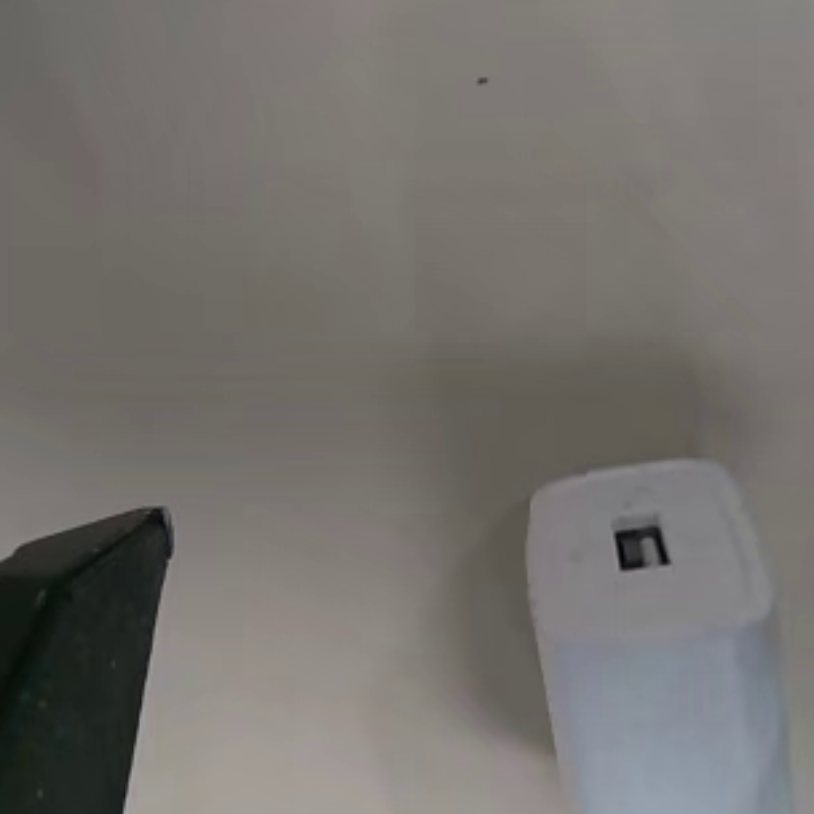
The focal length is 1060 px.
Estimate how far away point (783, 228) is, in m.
0.108
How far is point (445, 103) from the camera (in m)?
0.105
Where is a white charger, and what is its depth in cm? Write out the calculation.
Position in the image: (665, 726)
Opposite edges: (559, 756), (787, 724)
Span in pixels = sqrt((787 - 559)^2 + (756 - 724)^2) = 230 px
Real span: about 2.2 cm
Depth = focal length * real span / span in pixels = 1060 * 2.2 / 230 = 10.1 cm
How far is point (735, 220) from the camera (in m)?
0.108
